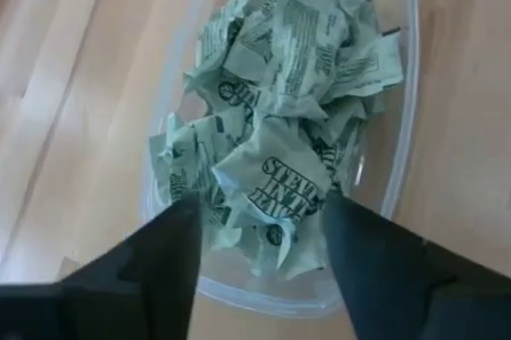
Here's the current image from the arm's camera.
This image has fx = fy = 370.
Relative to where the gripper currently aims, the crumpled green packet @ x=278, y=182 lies 0.006 m right and 0.000 m up.
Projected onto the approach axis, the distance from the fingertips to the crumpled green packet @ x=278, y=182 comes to 0.017 m.
